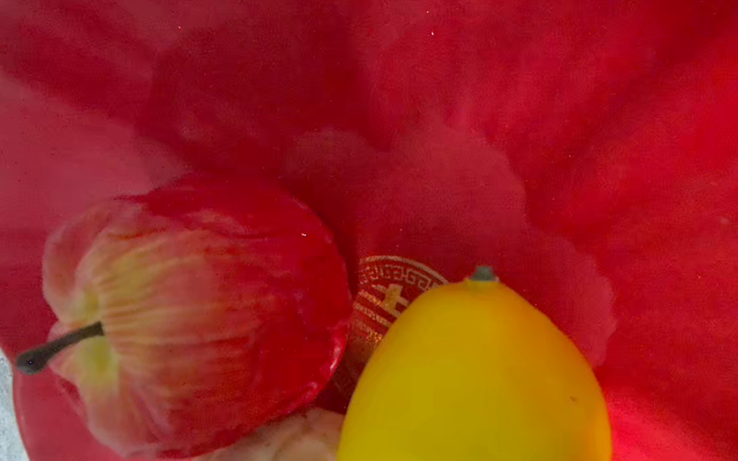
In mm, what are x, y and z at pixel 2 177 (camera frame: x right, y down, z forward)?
(-102, -13, 145)

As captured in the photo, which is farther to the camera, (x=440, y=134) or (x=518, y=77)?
(x=440, y=134)

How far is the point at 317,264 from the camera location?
0.396 feet

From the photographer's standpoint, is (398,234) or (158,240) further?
(398,234)

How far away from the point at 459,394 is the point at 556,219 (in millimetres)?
54

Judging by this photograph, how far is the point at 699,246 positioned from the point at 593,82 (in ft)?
0.125

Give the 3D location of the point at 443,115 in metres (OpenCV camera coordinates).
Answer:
(0.020, -0.028, 0.123)

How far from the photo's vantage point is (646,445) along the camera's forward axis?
0.354 feet

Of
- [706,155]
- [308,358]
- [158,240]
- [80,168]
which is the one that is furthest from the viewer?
[80,168]

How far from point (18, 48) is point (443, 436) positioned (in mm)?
129

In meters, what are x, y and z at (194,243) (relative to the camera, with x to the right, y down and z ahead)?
(-0.035, 0.003, 0.100)

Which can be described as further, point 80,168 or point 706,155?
point 80,168

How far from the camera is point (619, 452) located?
11.5 centimetres

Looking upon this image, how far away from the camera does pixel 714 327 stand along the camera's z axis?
8.9 cm

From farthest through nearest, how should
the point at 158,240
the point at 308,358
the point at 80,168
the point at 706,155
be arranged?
the point at 80,168 > the point at 308,358 > the point at 158,240 > the point at 706,155

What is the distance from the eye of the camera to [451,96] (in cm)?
11.9

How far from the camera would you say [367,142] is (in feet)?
0.447

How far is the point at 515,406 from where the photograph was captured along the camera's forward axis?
8.0 cm

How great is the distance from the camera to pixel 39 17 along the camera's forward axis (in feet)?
0.400

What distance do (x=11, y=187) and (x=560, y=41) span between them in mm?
152

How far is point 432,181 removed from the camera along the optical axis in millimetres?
130

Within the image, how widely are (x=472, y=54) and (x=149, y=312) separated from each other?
8.7 cm
